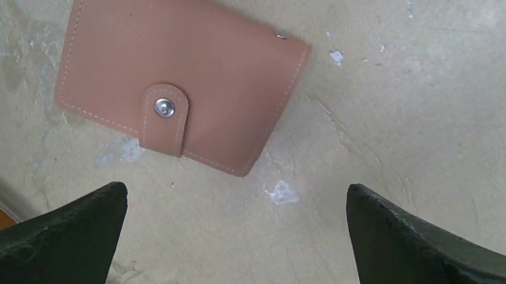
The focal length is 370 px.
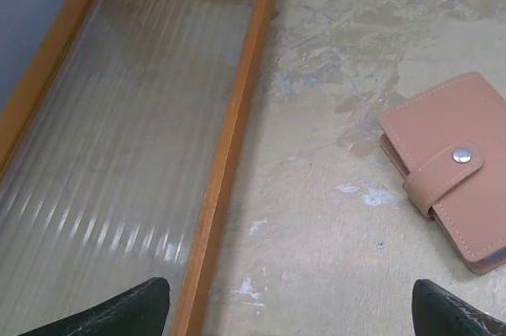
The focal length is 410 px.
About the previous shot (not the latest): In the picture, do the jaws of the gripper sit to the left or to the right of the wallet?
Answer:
right
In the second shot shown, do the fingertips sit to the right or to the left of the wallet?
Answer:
left
